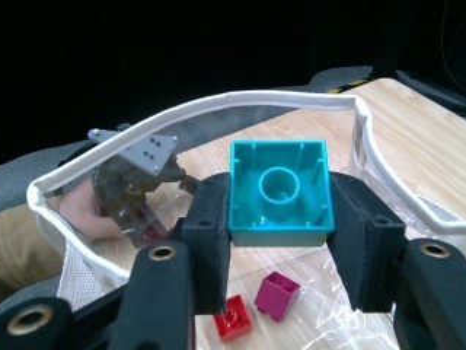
narrower than 1.7 cm, the pink block at 278,289? Answer yes or no.
Answer:
No
At what distance from the camera does the teal block at 280,207 appear?
Answer:
9.7 cm
What distance is the pink block at 278,289 from the camera at?
Answer:
29.8 cm
